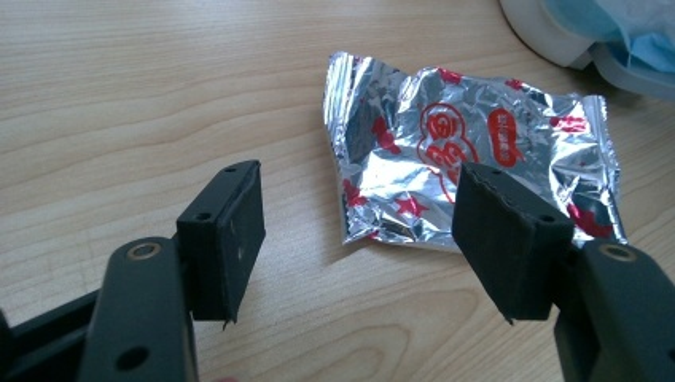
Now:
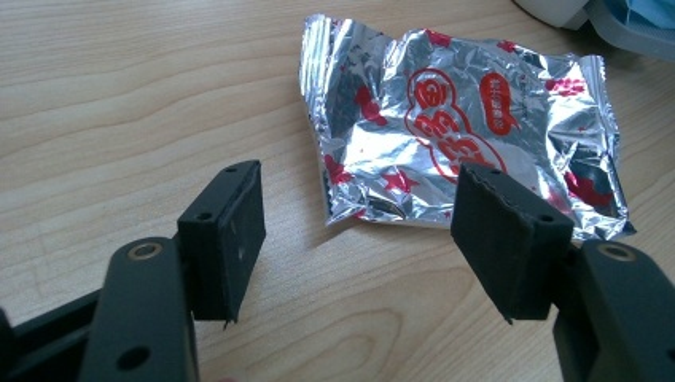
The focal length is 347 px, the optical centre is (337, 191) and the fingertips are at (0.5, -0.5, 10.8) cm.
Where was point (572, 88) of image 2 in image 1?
[575, 125]
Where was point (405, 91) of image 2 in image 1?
[417, 123]
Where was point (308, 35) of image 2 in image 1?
[332, 70]
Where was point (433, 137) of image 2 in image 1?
[443, 166]
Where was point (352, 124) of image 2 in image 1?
[369, 152]
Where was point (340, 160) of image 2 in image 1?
[357, 184]
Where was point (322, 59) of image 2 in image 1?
[344, 92]
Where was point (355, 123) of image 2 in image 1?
[372, 150]
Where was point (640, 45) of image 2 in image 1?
[640, 87]
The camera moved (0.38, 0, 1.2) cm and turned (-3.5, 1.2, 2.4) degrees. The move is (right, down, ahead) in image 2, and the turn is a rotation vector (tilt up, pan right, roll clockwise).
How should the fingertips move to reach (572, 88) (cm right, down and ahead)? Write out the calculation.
In image 1: (575, 125)
Lens distortion: small
Without the rotation = (575, 125) rotated by (3.5, -1.2, -2.4) degrees = (564, 94)
Disparity in x = 564 - 572 = -8 px, too small to triangulate
Depth: about 17.2 cm
Right of the camera: about 11.8 cm
Down from the camera: about -5.2 cm
From the fingertips = (right, down, depth) - fingertips = (11.8, -5.2, 17.2) - (0.5, -0.5, 10.8) = (11.3, -4.7, 6.4) cm
Is that point where the fingertips would close? no
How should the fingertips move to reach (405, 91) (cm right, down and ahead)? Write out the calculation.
In image 1: (417, 123)
Lens distortion: small
Without the rotation = (417, 123) rotated by (3.5, -1.2, -2.4) degrees = (407, 98)
Disparity in y = 98 - 91 = 7 px, too small to triangulate
Depth: about 16.2 cm
Right of the camera = (x - centre x) * depth / focal length = (405 - 337) * 16.2 / 347 = 3.2 cm
Down from the camera = (y - centre y) * depth / focal length = (91 - 191) * 16.2 / 347 = -4.7 cm
From the fingertips = (right, down, depth) - fingertips = (3.2, -4.7, 16.2) - (0.5, -0.5, 10.8) = (2.7, -4.2, 5.4) cm
Is that point where the fingertips would close? no
